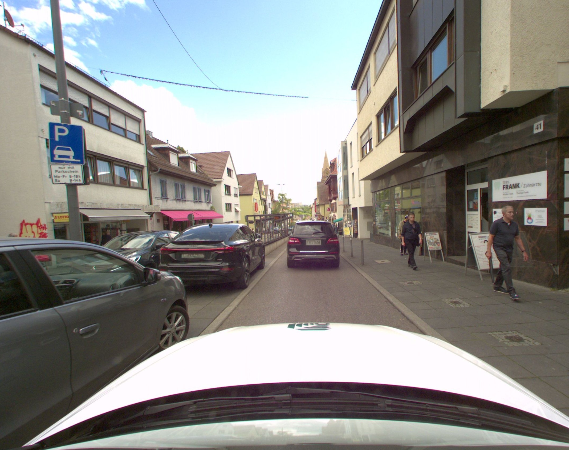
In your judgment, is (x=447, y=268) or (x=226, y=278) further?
(x=447, y=268)

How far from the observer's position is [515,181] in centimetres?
534

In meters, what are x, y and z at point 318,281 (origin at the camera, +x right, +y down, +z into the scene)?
(0.96, 1.53, 7.03)

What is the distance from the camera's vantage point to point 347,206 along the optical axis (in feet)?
95.4

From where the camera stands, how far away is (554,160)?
14.5 feet

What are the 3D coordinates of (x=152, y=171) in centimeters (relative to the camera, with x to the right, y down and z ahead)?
(-1051, -424, 2176)

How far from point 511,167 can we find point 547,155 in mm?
872

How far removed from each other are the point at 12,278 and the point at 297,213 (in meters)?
40.8

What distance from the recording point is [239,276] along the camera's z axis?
20.0 feet

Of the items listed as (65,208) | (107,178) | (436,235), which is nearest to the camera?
(436,235)

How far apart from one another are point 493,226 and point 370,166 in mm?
10476

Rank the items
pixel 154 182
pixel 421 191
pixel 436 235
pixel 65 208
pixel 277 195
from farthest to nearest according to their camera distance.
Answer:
1. pixel 277 195
2. pixel 154 182
3. pixel 65 208
4. pixel 421 191
5. pixel 436 235

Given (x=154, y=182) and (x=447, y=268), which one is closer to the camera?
(x=447, y=268)

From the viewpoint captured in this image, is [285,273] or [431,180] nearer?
[285,273]

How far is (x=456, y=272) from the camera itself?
6622 mm

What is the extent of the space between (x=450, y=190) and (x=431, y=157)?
4.84ft

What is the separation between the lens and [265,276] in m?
7.96

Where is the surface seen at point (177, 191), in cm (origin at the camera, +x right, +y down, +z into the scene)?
(-1008, -317, 2546)

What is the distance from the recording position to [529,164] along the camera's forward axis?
16.2 ft

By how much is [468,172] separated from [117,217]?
17.0 m

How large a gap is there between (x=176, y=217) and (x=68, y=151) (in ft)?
62.7

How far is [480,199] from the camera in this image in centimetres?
743

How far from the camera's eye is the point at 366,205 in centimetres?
2058
